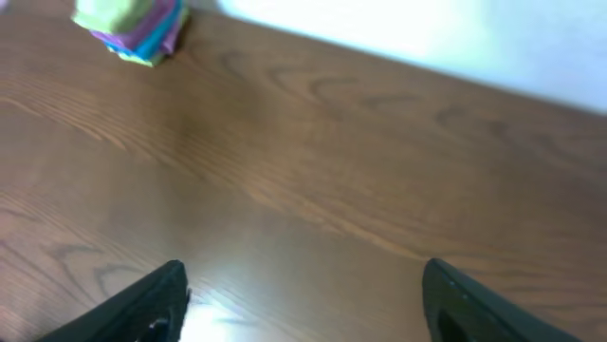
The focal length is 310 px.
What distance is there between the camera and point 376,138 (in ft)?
1.817

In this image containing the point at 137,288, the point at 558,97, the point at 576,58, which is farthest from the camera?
the point at 558,97

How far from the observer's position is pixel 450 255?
0.485 meters

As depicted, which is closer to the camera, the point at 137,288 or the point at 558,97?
the point at 137,288

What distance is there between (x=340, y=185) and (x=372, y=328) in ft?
0.747

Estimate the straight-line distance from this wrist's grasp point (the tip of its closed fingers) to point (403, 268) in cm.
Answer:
44.1

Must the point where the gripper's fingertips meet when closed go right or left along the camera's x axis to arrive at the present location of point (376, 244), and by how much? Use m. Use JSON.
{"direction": "right", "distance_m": 0.123}

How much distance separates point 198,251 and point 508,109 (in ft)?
1.966

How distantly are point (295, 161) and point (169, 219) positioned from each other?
0.815 ft

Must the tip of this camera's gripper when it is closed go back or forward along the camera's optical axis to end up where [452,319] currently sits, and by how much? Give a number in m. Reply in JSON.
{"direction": "back", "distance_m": 0.019}

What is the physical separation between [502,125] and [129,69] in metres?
0.744

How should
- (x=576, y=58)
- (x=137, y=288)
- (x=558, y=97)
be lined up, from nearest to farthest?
(x=137, y=288) < (x=576, y=58) < (x=558, y=97)

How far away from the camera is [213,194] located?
1.818 ft

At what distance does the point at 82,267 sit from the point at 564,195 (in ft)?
2.707

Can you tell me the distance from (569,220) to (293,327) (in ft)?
1.529

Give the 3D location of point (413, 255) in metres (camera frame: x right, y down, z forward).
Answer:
(0.180, 0.136, 0.491)

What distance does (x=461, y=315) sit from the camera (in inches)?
2.81

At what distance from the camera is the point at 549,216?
486 millimetres

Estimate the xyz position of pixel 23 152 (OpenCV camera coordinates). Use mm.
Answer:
(-566, -35, 622)

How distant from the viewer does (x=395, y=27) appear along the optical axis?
540mm

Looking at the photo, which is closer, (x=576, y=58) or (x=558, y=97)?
(x=576, y=58)

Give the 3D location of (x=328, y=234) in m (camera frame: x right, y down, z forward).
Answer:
(0.047, 0.107, 0.513)

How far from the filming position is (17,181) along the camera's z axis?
23.75 inches

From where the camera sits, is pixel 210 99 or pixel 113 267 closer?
pixel 113 267

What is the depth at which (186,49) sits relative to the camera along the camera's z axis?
0.655 metres

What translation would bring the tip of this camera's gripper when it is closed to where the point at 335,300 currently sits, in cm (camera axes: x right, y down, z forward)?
(5.5, 17.1, 38.8)

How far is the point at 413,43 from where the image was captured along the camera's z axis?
55.5 cm
